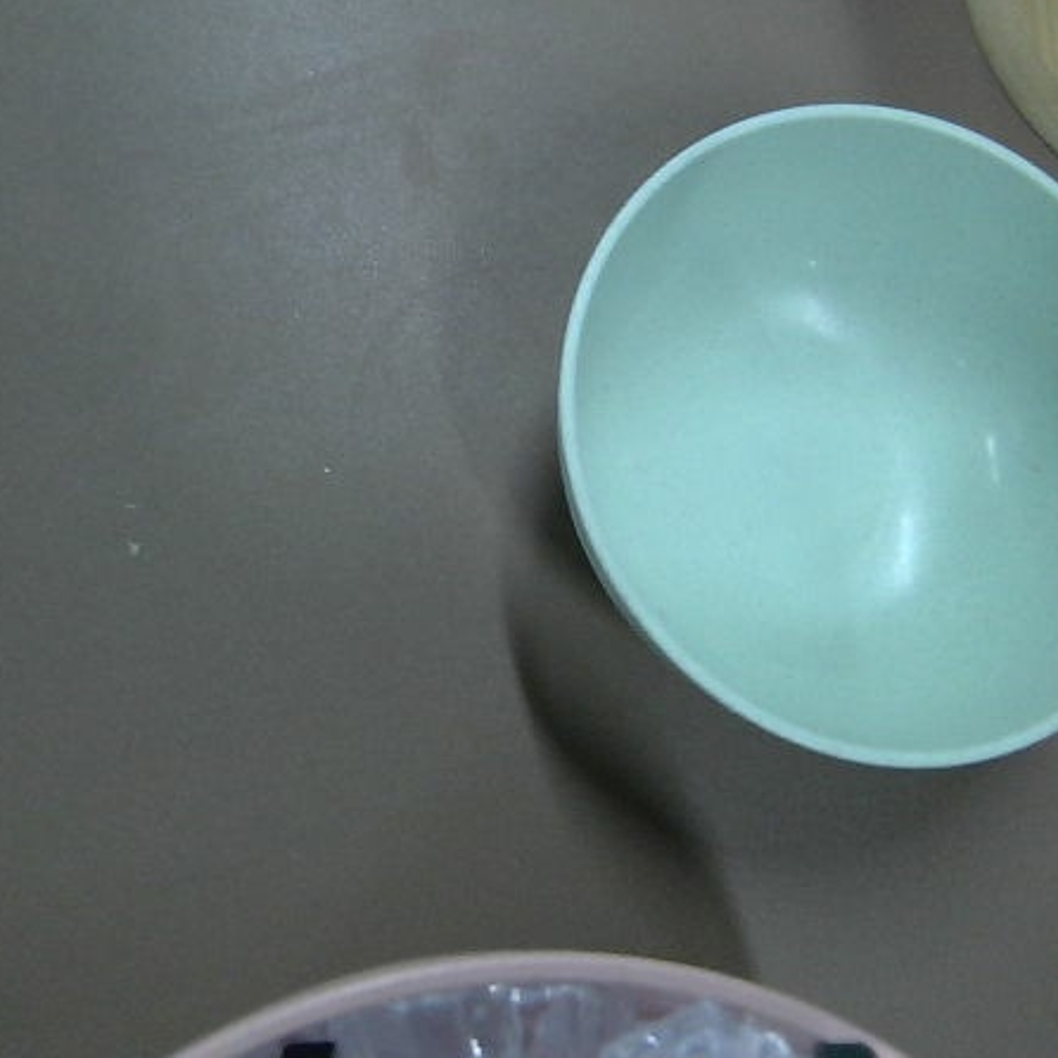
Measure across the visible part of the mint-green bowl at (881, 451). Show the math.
Actual size ≈ 13.5 cm
Edges: (878, 107), (878, 762)
Size in the image = 762 − 107 = 655 px
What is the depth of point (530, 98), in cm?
28.5
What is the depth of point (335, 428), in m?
0.260
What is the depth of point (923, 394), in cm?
27.1
